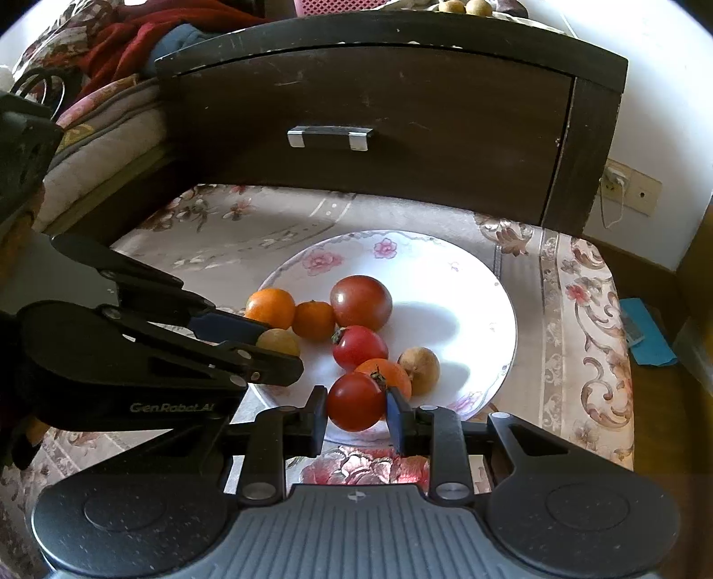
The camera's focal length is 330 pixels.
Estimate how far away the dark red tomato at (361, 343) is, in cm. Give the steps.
Physical size: about 3.1 cm
Endpoints: (332, 353), (380, 337)
Apparent size = sqrt((380 - 332)^2 + (353 - 337)^2) = 51 px
Depth = focal length * physical size / apparent size = 330 * 3.1 / 51 = 20.1 cm
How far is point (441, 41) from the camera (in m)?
0.204
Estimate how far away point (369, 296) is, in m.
0.215
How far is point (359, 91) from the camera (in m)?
0.270
